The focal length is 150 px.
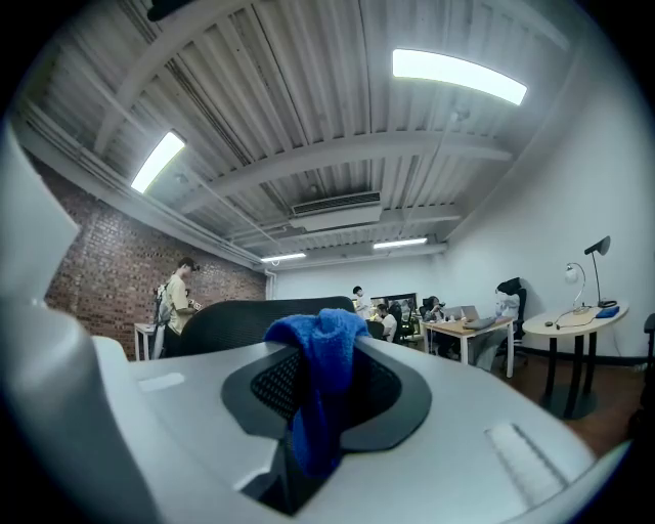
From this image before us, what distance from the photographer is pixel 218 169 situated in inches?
69.43

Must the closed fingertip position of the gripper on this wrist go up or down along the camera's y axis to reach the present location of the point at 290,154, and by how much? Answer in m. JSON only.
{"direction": "up", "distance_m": 1.366}

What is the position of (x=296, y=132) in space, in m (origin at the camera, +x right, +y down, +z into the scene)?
(-0.391, -1.484, 1.486)

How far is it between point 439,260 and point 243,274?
5728 millimetres

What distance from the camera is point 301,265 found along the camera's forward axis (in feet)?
15.173

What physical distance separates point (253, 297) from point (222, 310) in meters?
4.851

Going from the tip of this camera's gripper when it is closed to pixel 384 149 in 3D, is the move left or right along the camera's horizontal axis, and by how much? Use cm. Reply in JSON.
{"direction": "right", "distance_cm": 61.0}

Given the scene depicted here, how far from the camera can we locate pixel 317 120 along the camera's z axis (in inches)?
53.43

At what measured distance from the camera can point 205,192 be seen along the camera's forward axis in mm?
1901

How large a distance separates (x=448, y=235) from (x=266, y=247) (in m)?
4.954

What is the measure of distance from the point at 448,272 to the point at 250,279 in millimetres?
5766

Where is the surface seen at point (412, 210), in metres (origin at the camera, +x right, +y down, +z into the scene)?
(1.620, -0.973, 2.747)

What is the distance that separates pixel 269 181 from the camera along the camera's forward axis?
2.172 metres

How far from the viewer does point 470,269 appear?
274.7cm

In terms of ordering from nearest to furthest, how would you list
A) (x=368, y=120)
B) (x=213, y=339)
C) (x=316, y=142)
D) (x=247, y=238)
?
(x=213, y=339)
(x=368, y=120)
(x=316, y=142)
(x=247, y=238)

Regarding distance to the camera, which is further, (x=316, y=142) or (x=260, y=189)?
(x=260, y=189)

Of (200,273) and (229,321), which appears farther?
(200,273)

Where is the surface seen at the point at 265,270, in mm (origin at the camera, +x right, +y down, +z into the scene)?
(-2053, 338, 4739)

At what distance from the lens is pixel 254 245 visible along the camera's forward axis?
11.686 ft

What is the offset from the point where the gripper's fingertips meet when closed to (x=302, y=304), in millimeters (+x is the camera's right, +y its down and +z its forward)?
(-39, 22, 146)

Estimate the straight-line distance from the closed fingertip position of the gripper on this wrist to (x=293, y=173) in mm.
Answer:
2057

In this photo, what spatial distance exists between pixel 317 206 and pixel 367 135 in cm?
124.8

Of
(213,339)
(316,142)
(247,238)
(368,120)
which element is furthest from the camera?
(247,238)

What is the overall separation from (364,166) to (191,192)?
9.405 ft

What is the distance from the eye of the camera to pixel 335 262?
175.22 inches

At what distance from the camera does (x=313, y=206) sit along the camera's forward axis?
2.406 m

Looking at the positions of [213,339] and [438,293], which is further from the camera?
[438,293]
